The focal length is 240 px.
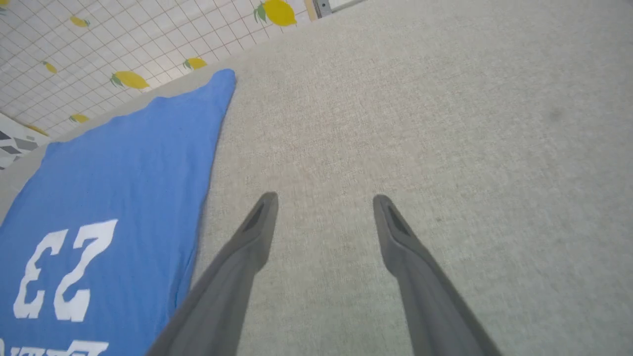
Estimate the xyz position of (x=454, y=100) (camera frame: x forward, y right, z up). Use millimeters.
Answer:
(174, 100, 57)

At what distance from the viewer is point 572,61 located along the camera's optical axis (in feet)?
0.535

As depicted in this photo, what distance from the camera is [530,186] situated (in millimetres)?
134

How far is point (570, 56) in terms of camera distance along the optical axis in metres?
0.165

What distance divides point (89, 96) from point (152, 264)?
947 millimetres

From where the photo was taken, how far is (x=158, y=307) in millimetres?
162

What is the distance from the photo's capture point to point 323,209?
16.2cm

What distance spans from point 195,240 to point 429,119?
192 mm

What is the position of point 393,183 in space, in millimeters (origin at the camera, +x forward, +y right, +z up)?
(157, 50, -4)

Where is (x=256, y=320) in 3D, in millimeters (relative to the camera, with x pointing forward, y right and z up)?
(143, -36, -85)

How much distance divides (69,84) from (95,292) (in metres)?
0.924

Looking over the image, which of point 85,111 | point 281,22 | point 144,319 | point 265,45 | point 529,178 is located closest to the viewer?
point 529,178

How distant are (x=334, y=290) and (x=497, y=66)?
0.199 meters

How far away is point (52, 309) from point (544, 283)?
1.128 feet

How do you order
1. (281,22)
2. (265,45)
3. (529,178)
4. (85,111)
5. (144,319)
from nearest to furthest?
(529,178) → (144,319) → (265,45) → (281,22) → (85,111)

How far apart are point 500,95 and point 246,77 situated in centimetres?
23.9

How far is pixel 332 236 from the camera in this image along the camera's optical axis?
0.152 meters

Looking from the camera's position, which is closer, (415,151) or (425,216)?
(425,216)

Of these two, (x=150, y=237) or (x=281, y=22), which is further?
(x=281, y=22)

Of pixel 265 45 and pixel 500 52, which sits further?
pixel 265 45

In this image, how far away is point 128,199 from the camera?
22.2 centimetres

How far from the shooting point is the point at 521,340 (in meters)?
0.107

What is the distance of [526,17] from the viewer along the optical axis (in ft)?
0.639
